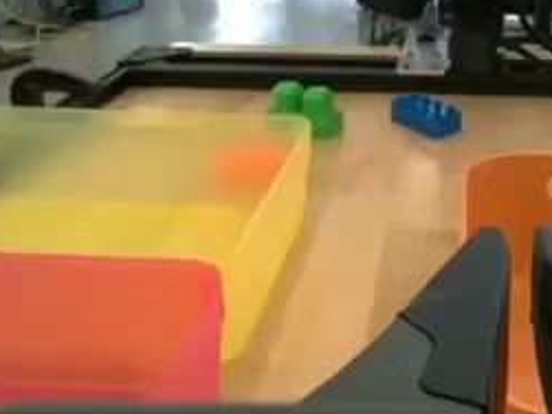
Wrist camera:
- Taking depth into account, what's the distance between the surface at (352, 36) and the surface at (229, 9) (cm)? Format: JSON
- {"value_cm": 113.8}
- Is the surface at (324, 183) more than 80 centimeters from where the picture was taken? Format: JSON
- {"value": false}
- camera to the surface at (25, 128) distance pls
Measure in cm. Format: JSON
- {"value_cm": 54.0}
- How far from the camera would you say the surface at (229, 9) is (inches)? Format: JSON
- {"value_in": 187.1}
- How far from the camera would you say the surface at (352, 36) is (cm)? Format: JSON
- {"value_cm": 393.1}
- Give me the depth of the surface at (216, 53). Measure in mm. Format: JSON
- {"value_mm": 837}
